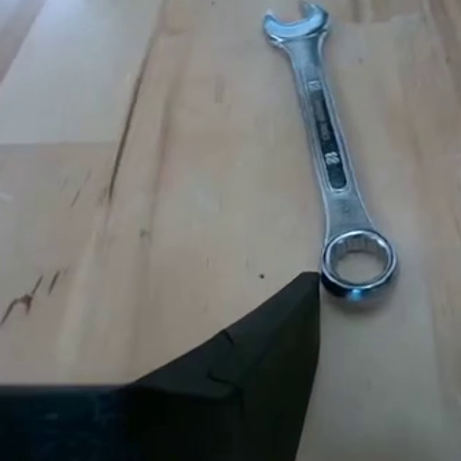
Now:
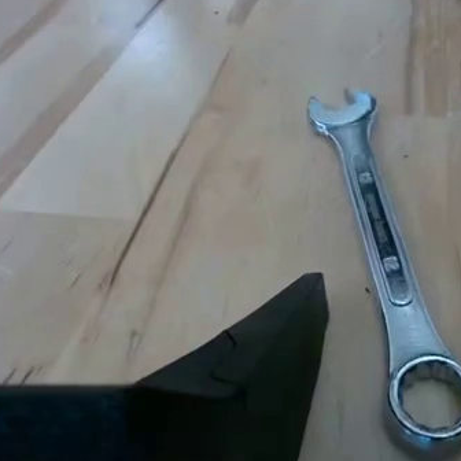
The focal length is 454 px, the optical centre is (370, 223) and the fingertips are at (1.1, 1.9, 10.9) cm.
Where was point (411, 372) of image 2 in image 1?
[343, 243]
